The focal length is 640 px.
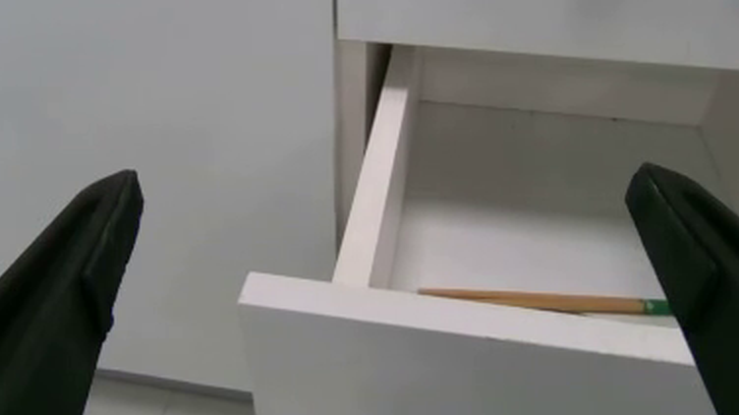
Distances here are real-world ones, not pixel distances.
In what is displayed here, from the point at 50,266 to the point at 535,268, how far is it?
447 millimetres

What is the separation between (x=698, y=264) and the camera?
0.349ft

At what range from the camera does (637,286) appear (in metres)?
0.496

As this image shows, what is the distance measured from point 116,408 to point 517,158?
0.864 m

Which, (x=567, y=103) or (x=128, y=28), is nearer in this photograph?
(x=128, y=28)

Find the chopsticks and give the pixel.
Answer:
(533, 297)

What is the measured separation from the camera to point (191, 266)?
1.810 feet

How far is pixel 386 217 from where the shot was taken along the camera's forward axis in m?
0.388

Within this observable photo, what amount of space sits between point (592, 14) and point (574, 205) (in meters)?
0.217

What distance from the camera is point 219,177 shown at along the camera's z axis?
48.6 centimetres

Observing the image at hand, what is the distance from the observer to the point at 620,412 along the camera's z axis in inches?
10.40

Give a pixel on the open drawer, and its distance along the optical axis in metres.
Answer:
[464,398], 0.274 metres

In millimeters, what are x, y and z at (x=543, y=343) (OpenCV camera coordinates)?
(66, 51, 245)

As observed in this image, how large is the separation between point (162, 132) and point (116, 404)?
810 mm

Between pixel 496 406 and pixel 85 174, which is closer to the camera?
pixel 496 406

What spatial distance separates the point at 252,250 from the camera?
1.735ft

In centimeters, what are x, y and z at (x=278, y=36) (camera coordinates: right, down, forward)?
(-5.8, -10.9, 40.8)

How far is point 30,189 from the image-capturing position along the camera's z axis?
1.712 ft

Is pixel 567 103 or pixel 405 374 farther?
pixel 567 103
